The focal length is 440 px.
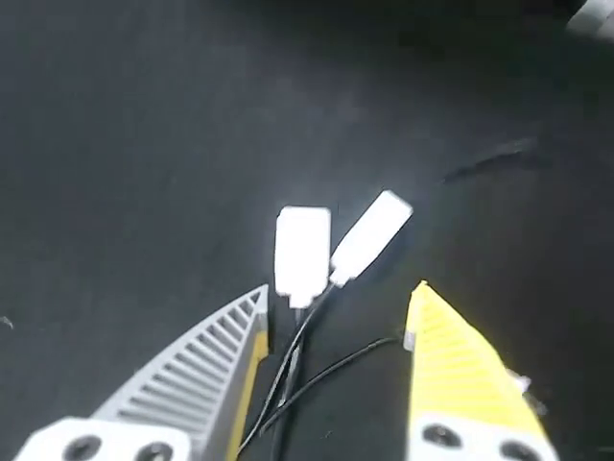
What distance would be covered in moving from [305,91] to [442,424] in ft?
0.755

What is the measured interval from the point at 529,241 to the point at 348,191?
0.106 metres

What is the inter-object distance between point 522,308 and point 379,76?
0.160 meters

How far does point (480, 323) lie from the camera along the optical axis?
24.4cm

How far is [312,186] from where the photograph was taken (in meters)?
0.263

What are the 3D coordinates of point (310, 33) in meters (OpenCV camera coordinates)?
(0.009, -0.122, 0.280)

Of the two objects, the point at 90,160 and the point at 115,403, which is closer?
the point at 115,403

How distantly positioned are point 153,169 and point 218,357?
19.6 centimetres

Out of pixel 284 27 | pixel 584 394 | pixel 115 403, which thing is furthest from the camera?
pixel 284 27

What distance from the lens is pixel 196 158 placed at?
27.0 centimetres

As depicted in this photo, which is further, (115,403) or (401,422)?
(401,422)

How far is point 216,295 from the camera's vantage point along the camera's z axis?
0.837 ft

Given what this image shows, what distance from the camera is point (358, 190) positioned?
0.261 metres

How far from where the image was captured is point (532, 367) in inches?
9.37

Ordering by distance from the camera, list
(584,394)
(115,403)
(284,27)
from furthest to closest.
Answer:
(284,27)
(584,394)
(115,403)

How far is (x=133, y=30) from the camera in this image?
287mm

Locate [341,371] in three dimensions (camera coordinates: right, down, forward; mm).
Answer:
(25, 82, 244)

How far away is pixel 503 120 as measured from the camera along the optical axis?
0.262m

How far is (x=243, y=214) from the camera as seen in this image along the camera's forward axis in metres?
0.262

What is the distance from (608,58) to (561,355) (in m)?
0.181

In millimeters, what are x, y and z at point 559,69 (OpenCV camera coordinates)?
(160, -94, 265)

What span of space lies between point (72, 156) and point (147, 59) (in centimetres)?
7.8
